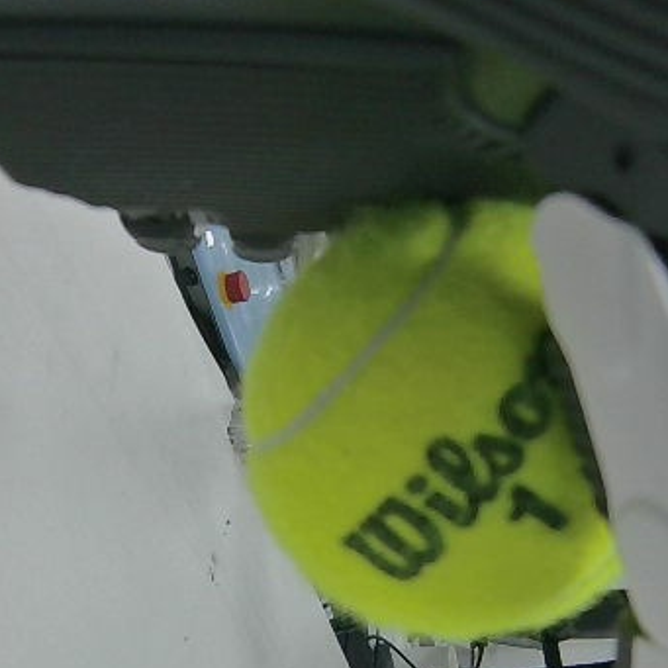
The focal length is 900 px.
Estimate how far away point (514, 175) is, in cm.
8.8
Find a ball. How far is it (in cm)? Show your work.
Pixel: (422, 480)
Opposite edges: (358, 218), (463, 640)
Size in the image = √((463 − 358)² + (640 − 218)²) = 435 px
Physical size ≈ 5.0 cm
Distance = focal length × physical size ÷ size in the image = 900 × 5.0 ÷ 435 = 10.3 cm
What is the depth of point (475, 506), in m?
0.100
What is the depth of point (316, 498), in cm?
10.6
